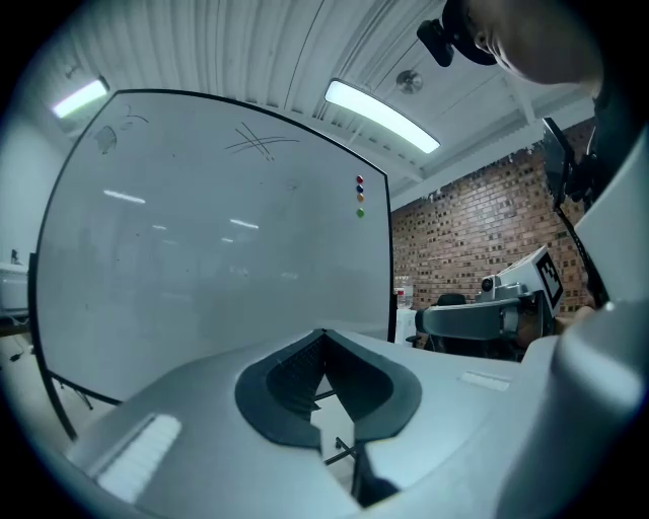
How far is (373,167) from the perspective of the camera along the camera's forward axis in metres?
0.62

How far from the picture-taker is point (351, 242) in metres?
0.50

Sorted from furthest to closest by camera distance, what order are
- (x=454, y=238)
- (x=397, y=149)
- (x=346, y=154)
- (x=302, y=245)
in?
(x=397, y=149), (x=454, y=238), (x=346, y=154), (x=302, y=245)

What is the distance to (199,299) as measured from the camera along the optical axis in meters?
0.26

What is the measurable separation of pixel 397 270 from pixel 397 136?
6.280ft

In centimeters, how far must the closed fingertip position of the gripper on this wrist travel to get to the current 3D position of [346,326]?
38.5

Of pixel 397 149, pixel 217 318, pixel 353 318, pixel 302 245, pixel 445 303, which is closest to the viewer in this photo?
pixel 217 318

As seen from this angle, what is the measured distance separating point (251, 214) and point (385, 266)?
50.2cm

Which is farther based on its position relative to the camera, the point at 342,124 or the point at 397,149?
the point at 397,149

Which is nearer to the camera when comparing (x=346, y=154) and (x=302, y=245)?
(x=302, y=245)

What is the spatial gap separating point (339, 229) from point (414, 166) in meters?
2.34

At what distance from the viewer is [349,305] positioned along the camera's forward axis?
46.7cm

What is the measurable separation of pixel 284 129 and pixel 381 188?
0.46 meters

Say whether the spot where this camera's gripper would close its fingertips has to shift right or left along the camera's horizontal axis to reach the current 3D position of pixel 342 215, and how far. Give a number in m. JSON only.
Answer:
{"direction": "right", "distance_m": 0.052}

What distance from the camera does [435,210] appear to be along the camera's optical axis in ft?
5.80

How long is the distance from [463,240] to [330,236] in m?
1.85

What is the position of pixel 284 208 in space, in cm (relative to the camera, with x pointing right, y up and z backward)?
(-10.4, 12.7, -38.7)

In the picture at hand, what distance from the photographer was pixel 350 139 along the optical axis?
1423 mm

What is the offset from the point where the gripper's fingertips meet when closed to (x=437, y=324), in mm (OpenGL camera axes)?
(90, -6, 2)

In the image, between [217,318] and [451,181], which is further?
[451,181]

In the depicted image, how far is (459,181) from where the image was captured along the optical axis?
1.43m

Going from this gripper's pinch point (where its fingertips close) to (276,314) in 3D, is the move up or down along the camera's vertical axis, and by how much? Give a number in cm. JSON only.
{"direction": "down", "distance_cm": 8.7}

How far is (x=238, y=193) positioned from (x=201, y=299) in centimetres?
25.7

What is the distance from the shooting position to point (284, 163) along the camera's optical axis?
399 millimetres

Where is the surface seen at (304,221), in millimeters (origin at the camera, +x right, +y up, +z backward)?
(-53, 96, -415)

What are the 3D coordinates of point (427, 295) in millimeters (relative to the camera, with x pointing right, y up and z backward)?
(1359, -516, -1763)

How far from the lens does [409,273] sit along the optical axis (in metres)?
2.09
